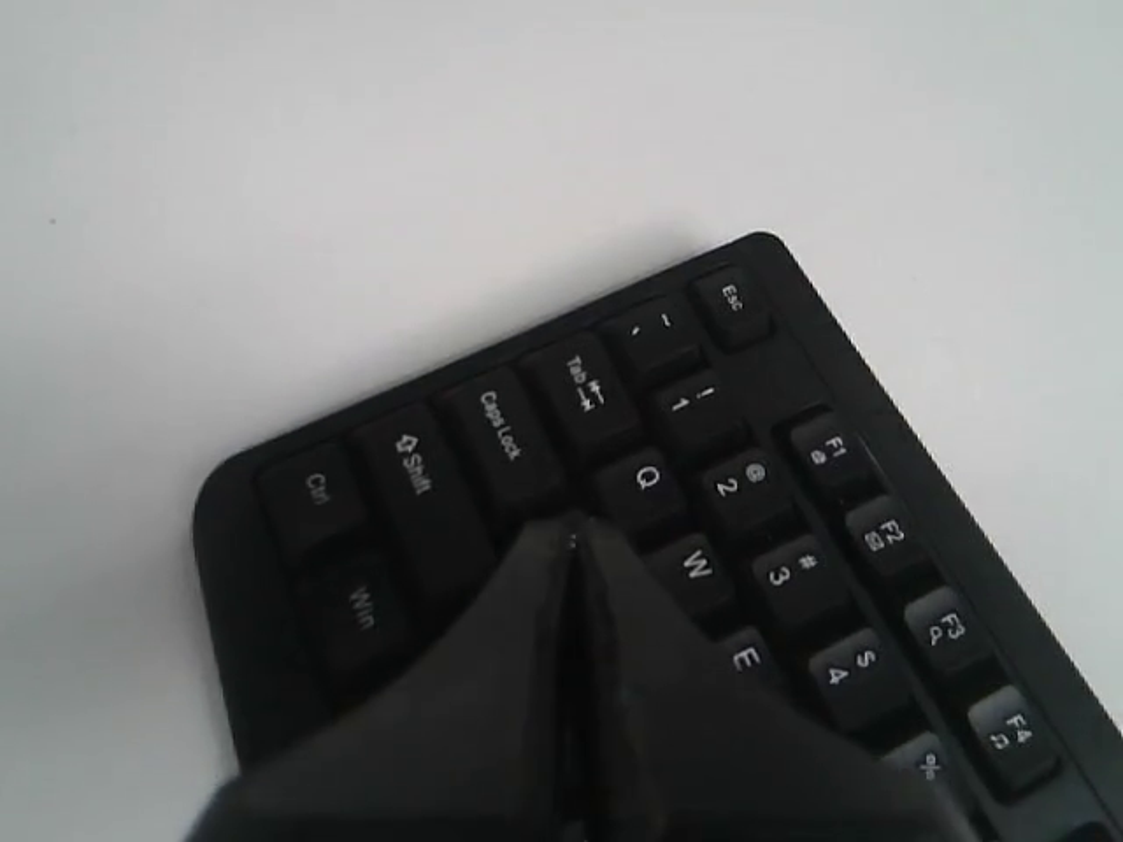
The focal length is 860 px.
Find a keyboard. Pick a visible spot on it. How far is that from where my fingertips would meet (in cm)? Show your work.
Where the fingertips would meet: pixel (571, 628), depth ≈ 12.0 cm
Keyboard: pixel (699, 407), depth ≈ 17.7 cm
Forward = object depth - fingertip depth = 17.7 - 12.0 = 5.7 cm
Right of the fingertips ≈ 2.7 cm
Down from the fingertips ≈ -2.9 cm
Total distance = sqrt(forward^2 + right^2 + down^2) = sqrt(5.7^2 + 2.7^2 + (-2.9)^2) = 6.9 cm
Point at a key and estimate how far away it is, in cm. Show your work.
Position in the image: (309, 492)
Edges: (270, 519), (355, 485)
Apparent size = sqrt((355 - 270)^2 + (519 - 485)^2) = 92 px
Actual size ≈ 1.7 cm
Depth = focal length * actual size / apparent size = 860 * 1.7 / 92 = 15.9 cm
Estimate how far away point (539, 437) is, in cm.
17.4
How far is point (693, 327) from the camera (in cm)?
18.6
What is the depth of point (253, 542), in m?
0.169
